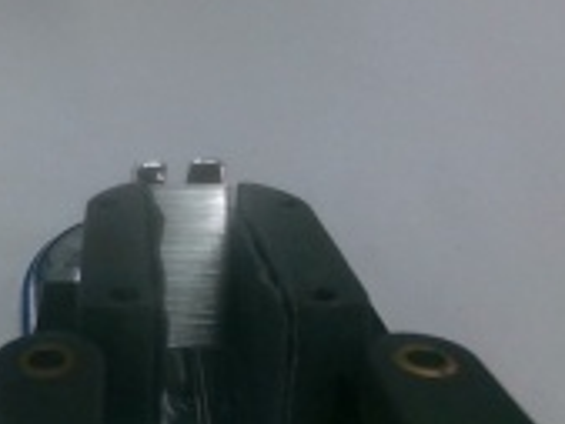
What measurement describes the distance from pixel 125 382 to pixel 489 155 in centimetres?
12.7

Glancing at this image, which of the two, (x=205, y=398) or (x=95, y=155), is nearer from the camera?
(x=205, y=398)

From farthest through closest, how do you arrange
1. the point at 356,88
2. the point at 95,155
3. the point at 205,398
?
the point at 356,88 > the point at 95,155 > the point at 205,398

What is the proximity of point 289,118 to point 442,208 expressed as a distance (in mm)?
40

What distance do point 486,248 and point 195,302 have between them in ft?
0.297

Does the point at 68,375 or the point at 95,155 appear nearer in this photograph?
the point at 68,375

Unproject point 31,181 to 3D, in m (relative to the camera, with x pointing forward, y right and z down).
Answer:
(0.154, -0.055, -0.007)

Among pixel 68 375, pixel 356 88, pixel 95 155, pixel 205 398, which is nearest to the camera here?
pixel 68 375

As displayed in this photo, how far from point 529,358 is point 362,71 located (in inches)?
2.98

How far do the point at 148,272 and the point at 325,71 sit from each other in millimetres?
115

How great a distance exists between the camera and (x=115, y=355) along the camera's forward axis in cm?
7.4

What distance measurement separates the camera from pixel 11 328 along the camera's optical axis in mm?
138

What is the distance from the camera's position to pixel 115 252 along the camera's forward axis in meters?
0.084

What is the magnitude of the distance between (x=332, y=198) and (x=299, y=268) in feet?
0.280

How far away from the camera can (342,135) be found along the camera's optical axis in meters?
0.176

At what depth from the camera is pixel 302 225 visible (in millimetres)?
93

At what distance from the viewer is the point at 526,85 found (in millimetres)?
193

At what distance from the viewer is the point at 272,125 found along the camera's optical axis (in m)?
0.174

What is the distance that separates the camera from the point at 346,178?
0.170 meters

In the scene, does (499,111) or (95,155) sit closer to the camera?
(95,155)

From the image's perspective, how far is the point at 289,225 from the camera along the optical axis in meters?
0.093

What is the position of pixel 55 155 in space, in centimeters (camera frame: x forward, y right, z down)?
(15.9, -5.1, -1.3)

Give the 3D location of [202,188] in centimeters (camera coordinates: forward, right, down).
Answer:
(9.9, -1.1, -0.3)
